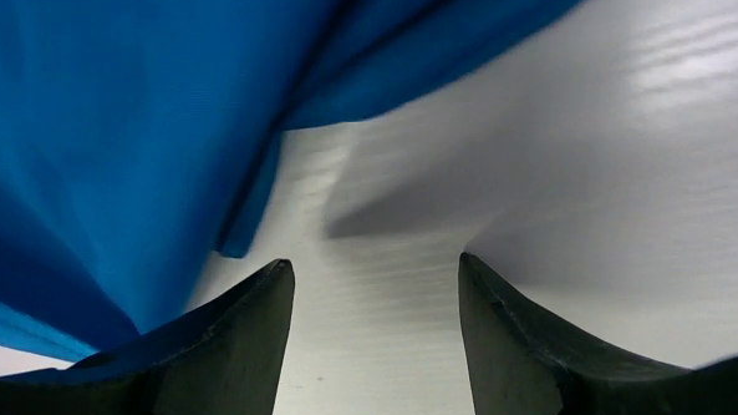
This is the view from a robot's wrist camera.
Input: Ignoring left-right and up-down, how far ahead of the fingers along the tool axis is the cloth at <163, 39>? (in inches) Roughly is fine. Return JSON.
Output: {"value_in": 2}
Input: In order to align with the cloth at <163, 39>, should the arm translate left or right? Return JSON.
Output: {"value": "left"}
